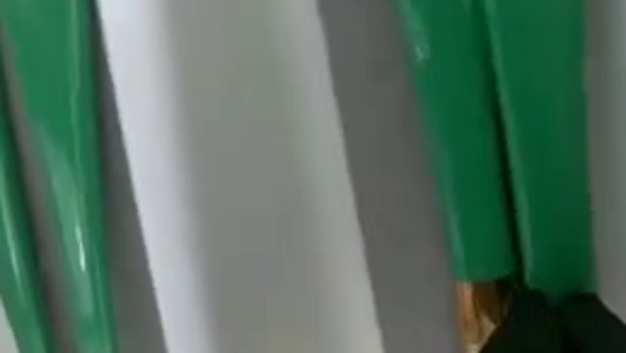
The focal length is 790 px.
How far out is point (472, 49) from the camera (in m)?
0.097

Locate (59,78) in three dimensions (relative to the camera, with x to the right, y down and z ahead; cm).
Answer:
(-3.4, -1.3, 11.7)

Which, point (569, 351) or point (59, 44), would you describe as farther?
point (59, 44)

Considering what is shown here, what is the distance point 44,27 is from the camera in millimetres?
115

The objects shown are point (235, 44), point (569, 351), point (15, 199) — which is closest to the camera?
point (569, 351)

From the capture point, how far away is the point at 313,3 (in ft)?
0.342

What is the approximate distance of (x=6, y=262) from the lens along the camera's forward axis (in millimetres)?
132

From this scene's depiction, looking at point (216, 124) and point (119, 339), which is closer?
point (216, 124)

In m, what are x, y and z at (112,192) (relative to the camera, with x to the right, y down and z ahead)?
(-0.028, 0.002, 0.123)

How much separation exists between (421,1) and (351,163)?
2.5cm

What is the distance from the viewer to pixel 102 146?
121 millimetres

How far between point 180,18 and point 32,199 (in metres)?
0.044

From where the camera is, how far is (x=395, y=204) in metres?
0.110

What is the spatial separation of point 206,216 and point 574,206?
49 millimetres

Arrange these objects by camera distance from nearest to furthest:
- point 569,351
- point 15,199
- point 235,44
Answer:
point 569,351 < point 235,44 < point 15,199

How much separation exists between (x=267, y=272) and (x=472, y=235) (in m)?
0.030

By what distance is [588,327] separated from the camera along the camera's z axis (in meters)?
0.087

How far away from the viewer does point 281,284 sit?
0.376 ft

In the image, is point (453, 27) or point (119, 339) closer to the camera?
point (453, 27)

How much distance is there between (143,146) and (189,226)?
0.040ft

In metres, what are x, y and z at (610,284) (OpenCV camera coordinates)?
(0.042, 0.015, 0.105)

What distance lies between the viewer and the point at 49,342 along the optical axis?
0.136 metres
